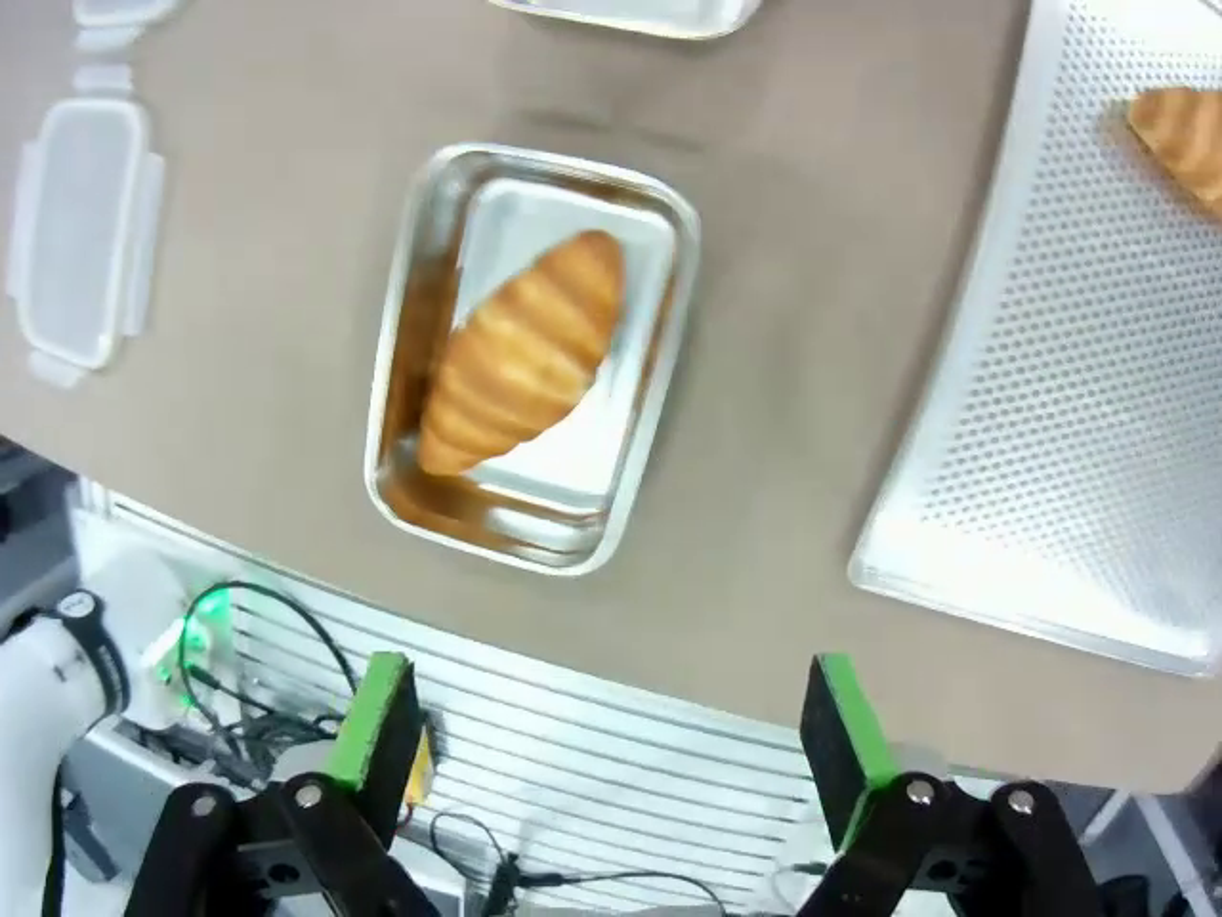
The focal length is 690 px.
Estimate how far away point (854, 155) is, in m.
0.30
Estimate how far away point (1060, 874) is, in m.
0.07
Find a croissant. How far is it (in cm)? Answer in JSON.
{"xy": [527, 348], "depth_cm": 30.5}
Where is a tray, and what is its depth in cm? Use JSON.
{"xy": [1033, 384], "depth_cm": 31.7}
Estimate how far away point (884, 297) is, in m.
0.32
